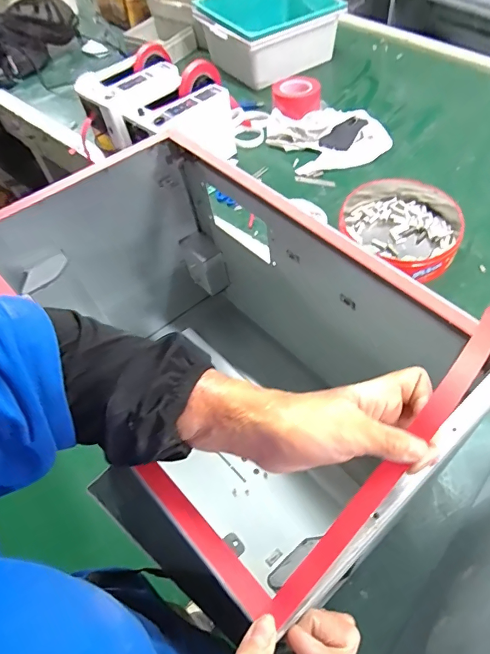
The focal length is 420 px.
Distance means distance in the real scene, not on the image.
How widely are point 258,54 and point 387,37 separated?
42.4 cm

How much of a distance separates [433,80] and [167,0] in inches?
33.36

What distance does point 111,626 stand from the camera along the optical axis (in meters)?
0.25

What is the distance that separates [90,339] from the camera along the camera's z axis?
28.5cm

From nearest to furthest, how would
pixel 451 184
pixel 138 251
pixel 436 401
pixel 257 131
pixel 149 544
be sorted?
pixel 436 401 → pixel 149 544 → pixel 138 251 → pixel 451 184 → pixel 257 131

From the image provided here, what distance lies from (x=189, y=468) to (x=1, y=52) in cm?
149.3

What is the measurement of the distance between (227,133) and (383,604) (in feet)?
3.53

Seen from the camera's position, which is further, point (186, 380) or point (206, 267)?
point (206, 267)

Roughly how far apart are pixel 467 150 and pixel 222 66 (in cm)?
71.4

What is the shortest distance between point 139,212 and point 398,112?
83.7 cm

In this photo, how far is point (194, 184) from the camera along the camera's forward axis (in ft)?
2.24

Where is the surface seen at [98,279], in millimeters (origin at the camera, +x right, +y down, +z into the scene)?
(-220, -65, 699)

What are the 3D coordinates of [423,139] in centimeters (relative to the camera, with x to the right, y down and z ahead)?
(44.8, -45.5, 106.6)

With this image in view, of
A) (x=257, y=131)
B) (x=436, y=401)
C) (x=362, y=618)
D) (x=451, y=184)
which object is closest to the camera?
(x=436, y=401)

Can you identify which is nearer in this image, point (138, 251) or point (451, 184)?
point (138, 251)

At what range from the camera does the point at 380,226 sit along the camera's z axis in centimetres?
91.5

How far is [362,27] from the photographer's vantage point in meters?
1.32

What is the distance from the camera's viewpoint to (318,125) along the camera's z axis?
3.628 ft

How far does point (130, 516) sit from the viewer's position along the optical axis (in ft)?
2.00

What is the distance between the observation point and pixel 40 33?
1519 millimetres

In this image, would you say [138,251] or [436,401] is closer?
[436,401]

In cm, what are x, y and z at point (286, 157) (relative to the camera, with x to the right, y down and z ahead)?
(11.3, -41.0, 111.3)

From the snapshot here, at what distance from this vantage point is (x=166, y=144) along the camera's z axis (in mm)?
634
